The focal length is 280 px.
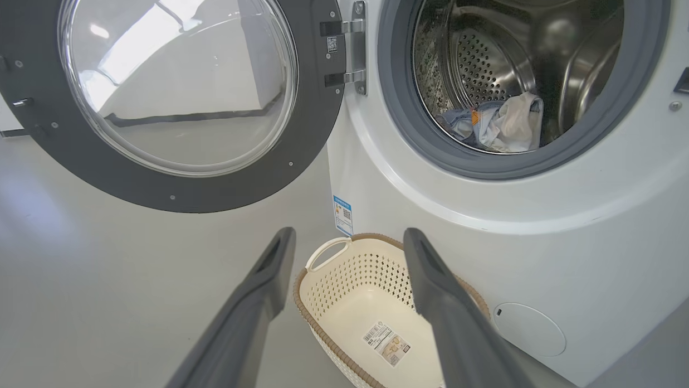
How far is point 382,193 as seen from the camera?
1.687 ft

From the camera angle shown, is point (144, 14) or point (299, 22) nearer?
point (144, 14)

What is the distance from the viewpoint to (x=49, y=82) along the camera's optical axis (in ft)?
0.950

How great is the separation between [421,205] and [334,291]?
0.791ft

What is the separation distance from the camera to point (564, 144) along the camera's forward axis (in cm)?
28.9

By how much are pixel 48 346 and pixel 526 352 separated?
2.818 ft

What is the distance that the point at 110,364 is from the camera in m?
0.460

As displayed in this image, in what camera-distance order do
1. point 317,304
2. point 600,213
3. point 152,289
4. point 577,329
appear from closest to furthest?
1. point 600,213
2. point 577,329
3. point 317,304
4. point 152,289

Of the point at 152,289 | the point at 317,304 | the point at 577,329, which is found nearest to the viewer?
the point at 577,329

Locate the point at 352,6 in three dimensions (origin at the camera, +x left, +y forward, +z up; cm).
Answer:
(-1.2, 40.1, 28.2)

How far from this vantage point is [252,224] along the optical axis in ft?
2.474

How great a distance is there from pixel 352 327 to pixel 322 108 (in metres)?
0.394

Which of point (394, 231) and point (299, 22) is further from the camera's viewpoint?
point (394, 231)

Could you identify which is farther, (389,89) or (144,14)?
(389,89)

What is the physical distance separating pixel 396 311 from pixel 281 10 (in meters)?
0.532

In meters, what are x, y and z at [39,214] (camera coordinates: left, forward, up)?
(0.976, 0.815, -0.066)

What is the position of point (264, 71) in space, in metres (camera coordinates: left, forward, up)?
(0.110, 0.372, 0.170)

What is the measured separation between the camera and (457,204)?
16.63 inches

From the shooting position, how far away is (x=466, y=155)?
0.402 meters

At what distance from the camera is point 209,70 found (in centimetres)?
34.1

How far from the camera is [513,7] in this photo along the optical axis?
0.504 metres

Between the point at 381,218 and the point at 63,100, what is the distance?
50.3cm

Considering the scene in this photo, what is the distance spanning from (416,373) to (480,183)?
0.315 meters
